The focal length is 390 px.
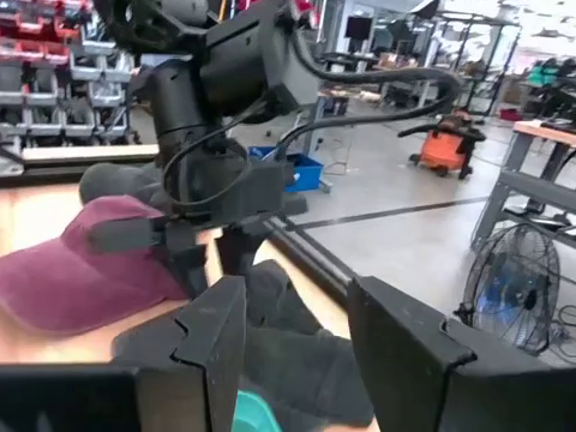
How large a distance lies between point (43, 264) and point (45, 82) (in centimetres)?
193.7

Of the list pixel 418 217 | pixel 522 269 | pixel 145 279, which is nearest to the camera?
pixel 145 279

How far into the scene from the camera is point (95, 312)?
334 mm

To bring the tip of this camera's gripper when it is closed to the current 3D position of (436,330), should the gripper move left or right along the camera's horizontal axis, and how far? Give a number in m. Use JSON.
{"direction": "right", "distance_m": 0.025}

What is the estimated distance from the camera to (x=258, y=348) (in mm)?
289

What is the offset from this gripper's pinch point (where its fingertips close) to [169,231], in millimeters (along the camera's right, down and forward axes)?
(-89, -8, 168)

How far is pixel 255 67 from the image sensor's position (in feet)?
0.84

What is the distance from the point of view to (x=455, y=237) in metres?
2.71

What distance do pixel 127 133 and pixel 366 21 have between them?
383.6 centimetres

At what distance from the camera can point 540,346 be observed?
1.56 metres

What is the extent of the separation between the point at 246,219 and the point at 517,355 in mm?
240

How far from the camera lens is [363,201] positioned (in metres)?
3.02

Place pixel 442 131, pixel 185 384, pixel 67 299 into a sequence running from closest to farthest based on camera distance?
pixel 185 384 → pixel 67 299 → pixel 442 131

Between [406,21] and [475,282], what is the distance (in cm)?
435.8

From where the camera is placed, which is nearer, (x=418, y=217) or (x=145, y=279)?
(x=145, y=279)

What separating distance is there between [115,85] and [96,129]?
25.6 centimetres

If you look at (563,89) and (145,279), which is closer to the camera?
(145,279)

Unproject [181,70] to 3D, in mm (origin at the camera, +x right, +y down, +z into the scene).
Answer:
(-81, -110, 288)

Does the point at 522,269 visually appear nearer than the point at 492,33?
Yes

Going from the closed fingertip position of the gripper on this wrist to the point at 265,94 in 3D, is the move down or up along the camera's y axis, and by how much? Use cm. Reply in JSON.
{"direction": "up", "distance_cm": 10.1}

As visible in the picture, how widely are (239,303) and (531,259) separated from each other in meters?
1.90

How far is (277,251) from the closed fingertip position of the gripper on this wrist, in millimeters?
403

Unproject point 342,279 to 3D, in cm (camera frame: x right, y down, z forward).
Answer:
(6.0, 7.1, 44.4)

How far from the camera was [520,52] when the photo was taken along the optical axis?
4.64m

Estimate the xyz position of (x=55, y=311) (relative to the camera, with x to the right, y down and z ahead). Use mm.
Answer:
(-198, 81, 315)

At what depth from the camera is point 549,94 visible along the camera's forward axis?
87.15 inches

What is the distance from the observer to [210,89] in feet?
0.91
